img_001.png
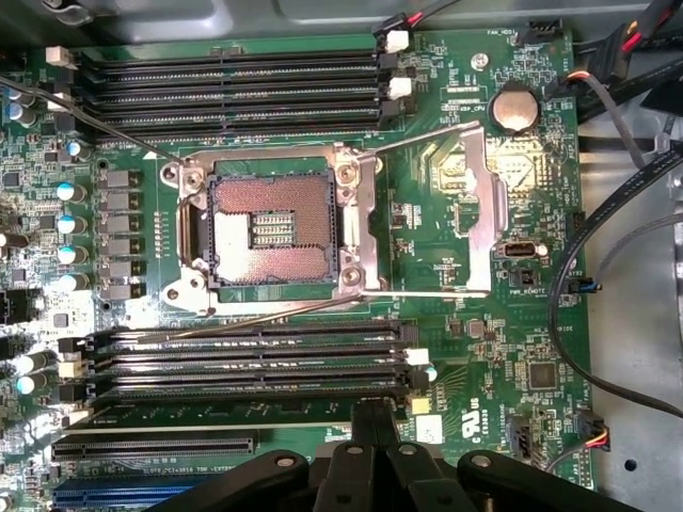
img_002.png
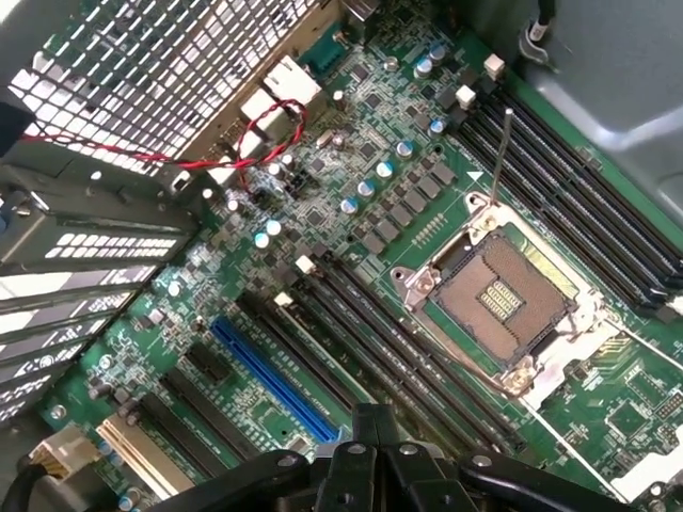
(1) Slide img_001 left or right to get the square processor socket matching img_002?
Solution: right
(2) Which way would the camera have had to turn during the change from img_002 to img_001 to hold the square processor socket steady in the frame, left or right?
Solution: left
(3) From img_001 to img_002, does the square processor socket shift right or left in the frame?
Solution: right
